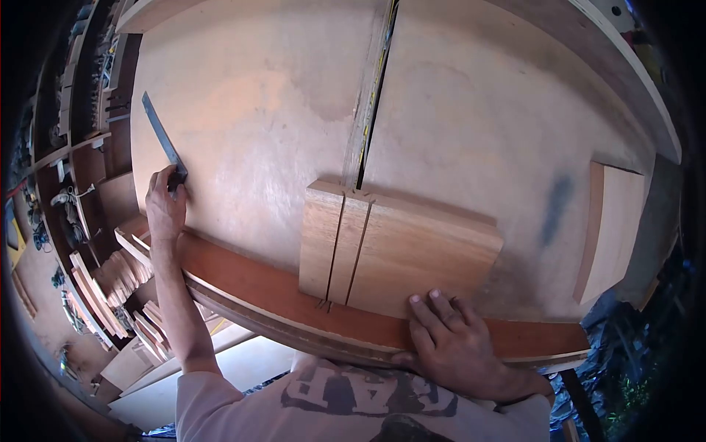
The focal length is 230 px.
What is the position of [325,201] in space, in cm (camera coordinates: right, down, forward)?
(-3.1, -1.8, 26.1)

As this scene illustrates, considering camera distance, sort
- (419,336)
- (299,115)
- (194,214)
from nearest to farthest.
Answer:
(419,336)
(299,115)
(194,214)

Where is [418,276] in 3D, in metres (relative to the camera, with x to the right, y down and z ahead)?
(0.085, 0.079, 0.282)

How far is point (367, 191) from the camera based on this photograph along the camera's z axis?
0.279 meters

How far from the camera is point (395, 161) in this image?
0.262m

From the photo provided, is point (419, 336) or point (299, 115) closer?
point (419, 336)

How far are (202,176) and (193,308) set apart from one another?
23.2 cm

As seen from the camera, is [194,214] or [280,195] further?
[194,214]

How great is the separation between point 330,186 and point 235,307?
23.2 centimetres

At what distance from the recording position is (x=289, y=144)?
278mm

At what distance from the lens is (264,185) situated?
1.020 feet

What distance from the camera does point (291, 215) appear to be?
321mm

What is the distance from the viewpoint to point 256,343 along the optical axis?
1530 mm

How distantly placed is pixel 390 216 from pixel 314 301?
0.585 ft

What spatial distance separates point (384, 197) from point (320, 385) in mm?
243

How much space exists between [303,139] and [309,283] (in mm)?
201

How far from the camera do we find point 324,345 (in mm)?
275

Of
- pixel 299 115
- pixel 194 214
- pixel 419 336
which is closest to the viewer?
pixel 419 336

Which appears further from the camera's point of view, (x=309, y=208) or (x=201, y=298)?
(x=201, y=298)

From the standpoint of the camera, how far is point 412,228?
0.255 meters

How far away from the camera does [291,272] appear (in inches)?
14.51

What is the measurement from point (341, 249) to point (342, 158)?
0.375 feet

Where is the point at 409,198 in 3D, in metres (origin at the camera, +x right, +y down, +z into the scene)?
(0.070, -0.022, 0.275)
